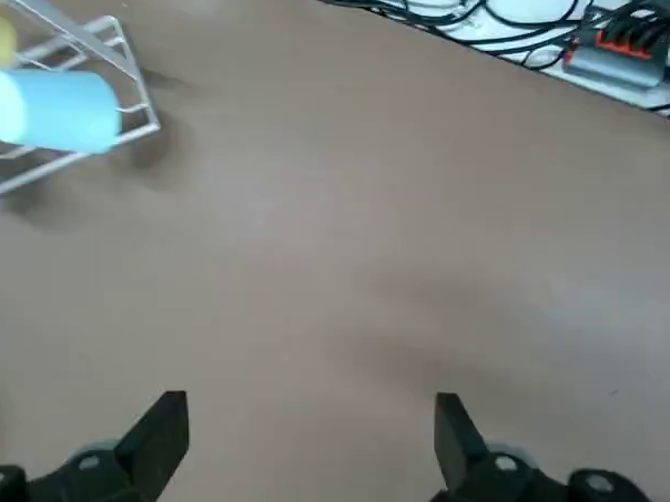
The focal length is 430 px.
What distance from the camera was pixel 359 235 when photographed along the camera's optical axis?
0.491 metres

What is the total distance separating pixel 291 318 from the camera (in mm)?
498

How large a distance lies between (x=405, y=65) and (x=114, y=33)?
33.7cm

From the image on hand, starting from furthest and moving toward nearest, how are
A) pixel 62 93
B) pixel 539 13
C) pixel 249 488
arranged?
pixel 249 488, pixel 539 13, pixel 62 93

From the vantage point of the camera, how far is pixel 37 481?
0.100m

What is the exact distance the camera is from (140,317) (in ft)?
1.676

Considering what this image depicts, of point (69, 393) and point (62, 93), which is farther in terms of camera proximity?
point (69, 393)

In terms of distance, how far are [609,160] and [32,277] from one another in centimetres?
68.4

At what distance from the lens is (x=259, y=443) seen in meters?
0.502

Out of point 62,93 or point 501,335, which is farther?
point 501,335

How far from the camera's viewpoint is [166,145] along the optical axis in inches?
19.91

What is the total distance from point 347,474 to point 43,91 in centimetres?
49.0

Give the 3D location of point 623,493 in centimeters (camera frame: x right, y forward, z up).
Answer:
(5.9, 8.5, -4.9)

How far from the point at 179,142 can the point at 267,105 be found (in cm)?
11.3

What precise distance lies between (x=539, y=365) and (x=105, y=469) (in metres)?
0.482

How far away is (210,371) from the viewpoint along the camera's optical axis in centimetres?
50.6

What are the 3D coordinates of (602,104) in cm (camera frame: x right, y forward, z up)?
(29.4, 47.0, 16.1)

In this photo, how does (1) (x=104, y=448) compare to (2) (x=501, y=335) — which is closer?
(1) (x=104, y=448)

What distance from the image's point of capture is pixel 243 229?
0.500 m

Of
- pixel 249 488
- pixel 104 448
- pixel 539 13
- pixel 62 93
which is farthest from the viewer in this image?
pixel 249 488

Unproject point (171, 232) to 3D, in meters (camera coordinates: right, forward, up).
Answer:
(-0.192, 0.507, 0.022)

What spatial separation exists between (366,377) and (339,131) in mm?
283

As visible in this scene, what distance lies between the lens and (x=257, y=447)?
50.3 cm
